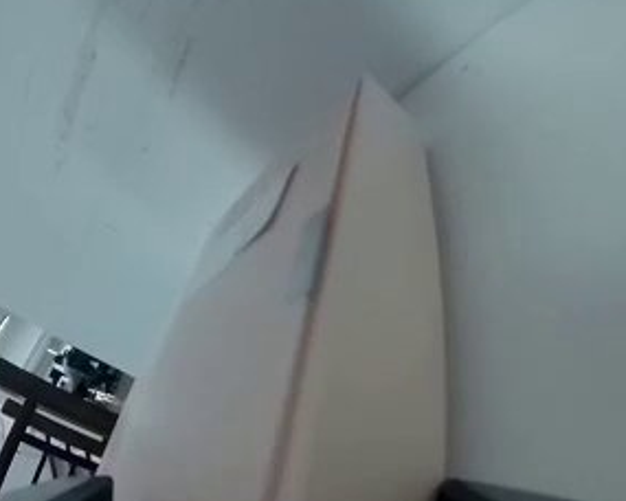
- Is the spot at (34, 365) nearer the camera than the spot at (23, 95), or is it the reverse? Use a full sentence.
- Between the spot at (34, 365) and the spot at (23, 95), the one that comes first in depth is the spot at (23, 95).
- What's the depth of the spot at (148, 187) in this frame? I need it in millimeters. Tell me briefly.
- The depth of the spot at (148, 187) is 417 mm.
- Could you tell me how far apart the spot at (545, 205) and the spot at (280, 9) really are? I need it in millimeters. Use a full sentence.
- From the spot at (545, 205) to the spot at (280, 9) it is 278 mm.
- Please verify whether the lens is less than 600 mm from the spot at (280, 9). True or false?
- True
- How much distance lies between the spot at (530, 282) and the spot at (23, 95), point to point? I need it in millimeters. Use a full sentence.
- A string stretched from the spot at (530, 282) to the spot at (23, 95) would measure 536 mm.
